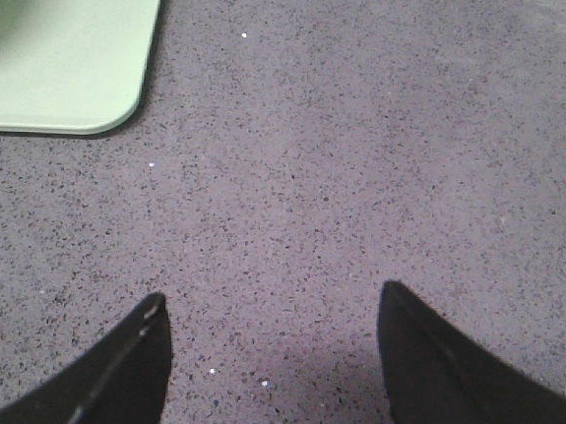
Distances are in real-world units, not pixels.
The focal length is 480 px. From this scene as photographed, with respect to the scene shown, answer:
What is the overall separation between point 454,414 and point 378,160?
26.7 cm

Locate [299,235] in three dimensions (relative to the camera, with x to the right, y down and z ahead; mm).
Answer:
(10, 14, 298)

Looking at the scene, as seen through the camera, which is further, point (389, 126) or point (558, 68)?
point (558, 68)

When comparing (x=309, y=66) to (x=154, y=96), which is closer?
(x=154, y=96)

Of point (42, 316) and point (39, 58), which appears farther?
point (39, 58)

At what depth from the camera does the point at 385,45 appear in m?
0.391

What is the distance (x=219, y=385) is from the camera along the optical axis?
252 mm

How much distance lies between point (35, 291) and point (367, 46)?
0.974 feet

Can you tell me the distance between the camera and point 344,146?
0.336m

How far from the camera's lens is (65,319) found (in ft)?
0.863

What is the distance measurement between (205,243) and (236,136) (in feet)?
0.279

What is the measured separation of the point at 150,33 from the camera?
36.6cm

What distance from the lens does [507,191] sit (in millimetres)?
325

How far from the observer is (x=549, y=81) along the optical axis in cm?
38.2

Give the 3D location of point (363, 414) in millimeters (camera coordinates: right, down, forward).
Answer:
(40, 101, 250)

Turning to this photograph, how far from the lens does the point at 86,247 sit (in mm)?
285

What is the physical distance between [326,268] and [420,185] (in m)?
0.090

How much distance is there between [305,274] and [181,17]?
0.246 m

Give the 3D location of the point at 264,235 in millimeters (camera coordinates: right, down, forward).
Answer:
(-11, 14, 296)

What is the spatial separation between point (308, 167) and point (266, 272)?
0.081m

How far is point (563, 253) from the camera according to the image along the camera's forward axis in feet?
0.999

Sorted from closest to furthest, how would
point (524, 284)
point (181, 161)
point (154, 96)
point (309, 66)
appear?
point (524, 284), point (181, 161), point (154, 96), point (309, 66)

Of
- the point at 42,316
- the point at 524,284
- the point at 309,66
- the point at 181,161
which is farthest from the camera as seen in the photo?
the point at 309,66
